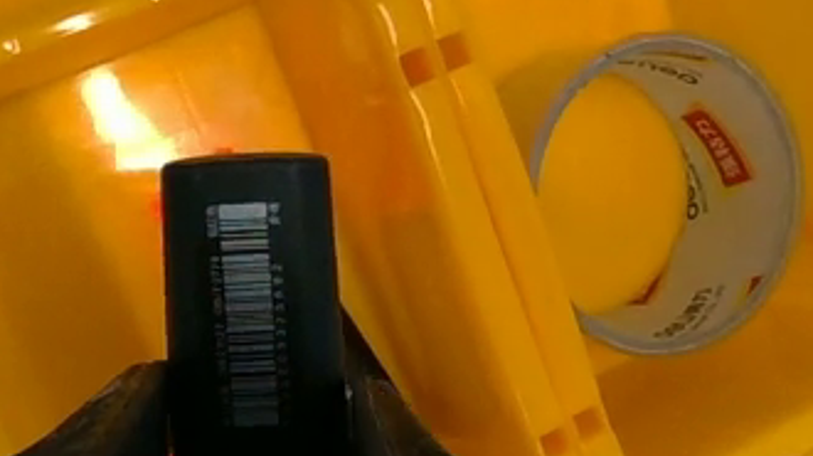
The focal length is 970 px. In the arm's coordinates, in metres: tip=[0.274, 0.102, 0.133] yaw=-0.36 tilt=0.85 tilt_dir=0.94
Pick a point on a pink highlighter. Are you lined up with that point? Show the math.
Pink highlighter: pixel (257, 393)
Where the gripper would land if lowered vertically: (254, 392)
Error right in the picture ~ -0.002 m
Error up in the picture ~ 0.002 m
Picture right, in the arm's axes = (cos(yaw), sin(yaw)) = (cos(-0.36), sin(-0.36)) = (0.936, -0.352)
Picture up, in the arm's axes = (-sin(yaw), cos(yaw)) = (0.352, 0.936)
Move = error right * picture right + error up * picture up = -0.002 * (0.936, -0.352) + 0.002 * (0.352, 0.936) = (-0.001, 0.003) m
Goal = tip + move = (0.274, 0.102) + (-0.001, 0.003) = (0.273, 0.105) m
Distance to move = sqrt((-0.001)**2 + 0.003**2) = 0.003 m
Lined up (within 0.02 m)? 0.003 < 0.02, so yes
